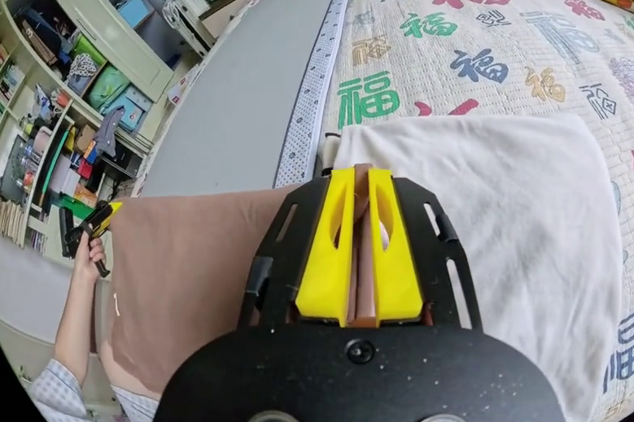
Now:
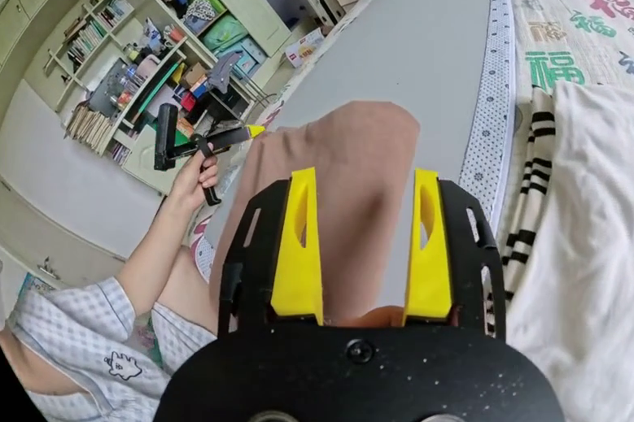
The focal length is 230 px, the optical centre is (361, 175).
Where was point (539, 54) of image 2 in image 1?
[353, 82]
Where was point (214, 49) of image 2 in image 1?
[99, 106]
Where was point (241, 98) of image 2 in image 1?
[133, 154]
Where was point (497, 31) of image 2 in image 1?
[317, 63]
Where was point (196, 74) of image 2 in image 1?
[86, 138]
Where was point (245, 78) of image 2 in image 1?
[135, 130]
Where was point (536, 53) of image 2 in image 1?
[351, 82]
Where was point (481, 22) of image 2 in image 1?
[304, 54]
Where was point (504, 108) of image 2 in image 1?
[303, 164]
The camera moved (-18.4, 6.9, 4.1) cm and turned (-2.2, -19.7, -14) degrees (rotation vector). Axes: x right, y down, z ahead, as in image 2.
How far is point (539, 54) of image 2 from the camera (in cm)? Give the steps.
Same point in image 1: (353, 82)
Lens distortion: too large to triangulate
Estimated depth ≈ 33.3 cm
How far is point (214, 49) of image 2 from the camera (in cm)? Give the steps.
Same point in image 1: (99, 106)
Lens distortion: too large to triangulate
Estimated depth ≈ 191.7 cm
